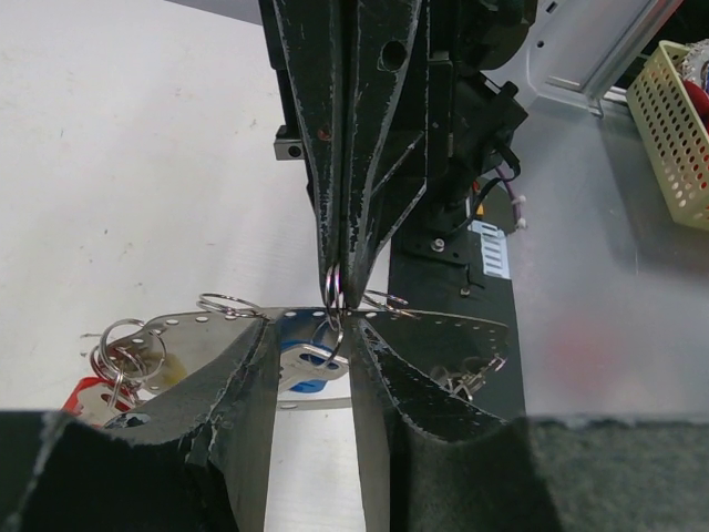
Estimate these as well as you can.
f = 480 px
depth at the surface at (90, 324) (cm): 36
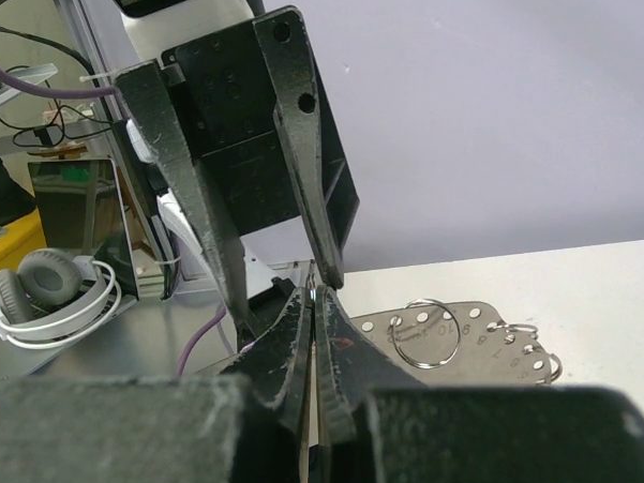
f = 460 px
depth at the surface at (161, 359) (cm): 64
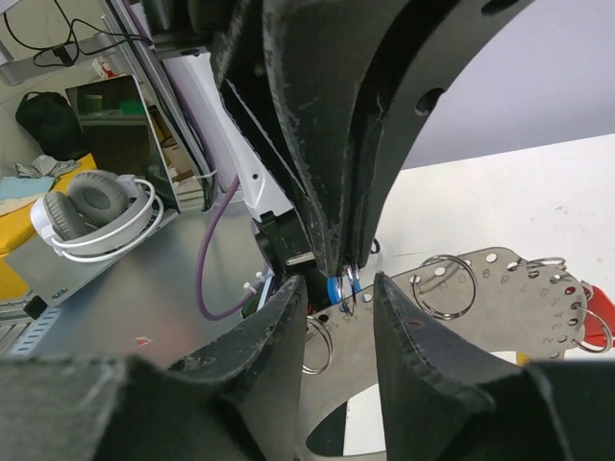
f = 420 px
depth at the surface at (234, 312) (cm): 53
